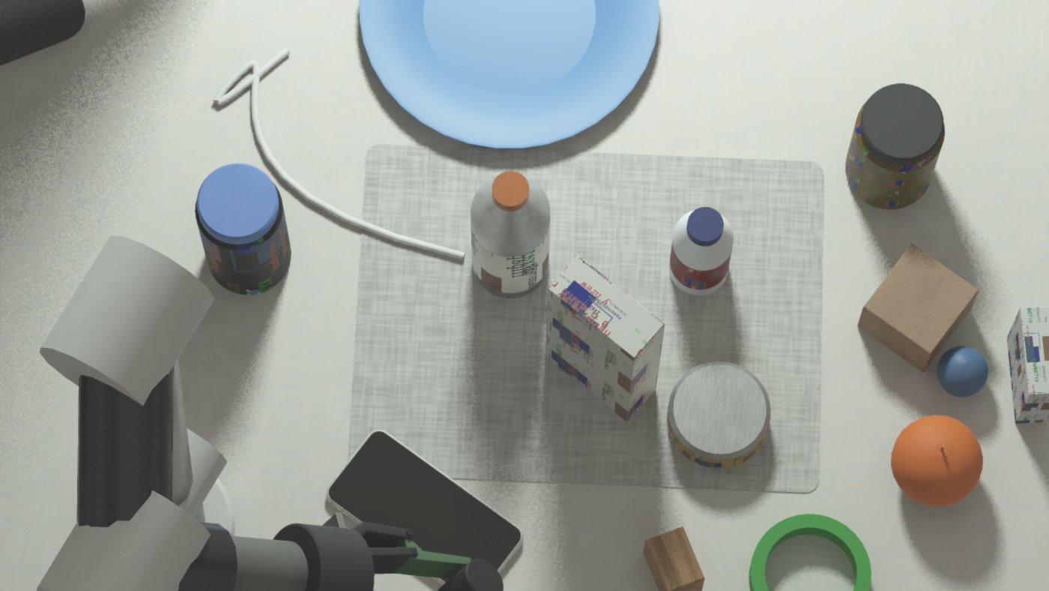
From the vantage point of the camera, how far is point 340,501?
290.0cm

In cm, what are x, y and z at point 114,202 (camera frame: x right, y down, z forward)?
(-35.0, -8.0, 299.1)

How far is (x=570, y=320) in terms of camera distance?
2802 millimetres

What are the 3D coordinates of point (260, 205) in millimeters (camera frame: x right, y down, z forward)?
(-214, -73, 2840)

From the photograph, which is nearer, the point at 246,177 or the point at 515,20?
the point at 246,177

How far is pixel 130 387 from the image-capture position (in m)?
2.281

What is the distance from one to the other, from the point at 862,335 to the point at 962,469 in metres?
0.165

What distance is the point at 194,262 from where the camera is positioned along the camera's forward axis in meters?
2.974

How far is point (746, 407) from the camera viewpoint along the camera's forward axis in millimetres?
2899

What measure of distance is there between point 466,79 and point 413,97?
51 mm

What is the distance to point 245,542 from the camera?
2.376 meters

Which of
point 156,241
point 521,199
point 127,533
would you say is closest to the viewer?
point 127,533

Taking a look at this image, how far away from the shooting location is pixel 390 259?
297.5 centimetres

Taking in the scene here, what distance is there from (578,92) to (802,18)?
20.9 centimetres

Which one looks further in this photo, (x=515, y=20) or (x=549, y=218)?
(x=515, y=20)

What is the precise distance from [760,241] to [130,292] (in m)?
0.833

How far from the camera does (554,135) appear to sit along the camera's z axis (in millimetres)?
2993

